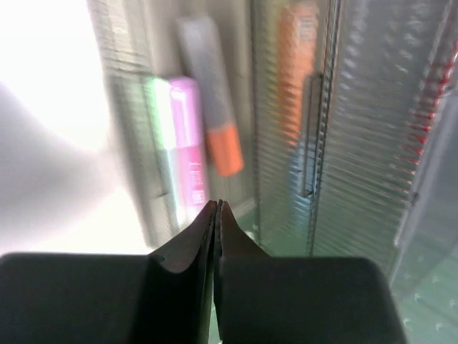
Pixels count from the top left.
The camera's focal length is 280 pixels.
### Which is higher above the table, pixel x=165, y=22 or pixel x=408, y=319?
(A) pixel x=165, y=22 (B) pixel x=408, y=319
(B) pixel x=408, y=319

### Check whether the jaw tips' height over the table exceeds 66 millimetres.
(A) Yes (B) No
(A) Yes

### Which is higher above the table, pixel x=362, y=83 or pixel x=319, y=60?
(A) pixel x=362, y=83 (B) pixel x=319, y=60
(A) pixel x=362, y=83

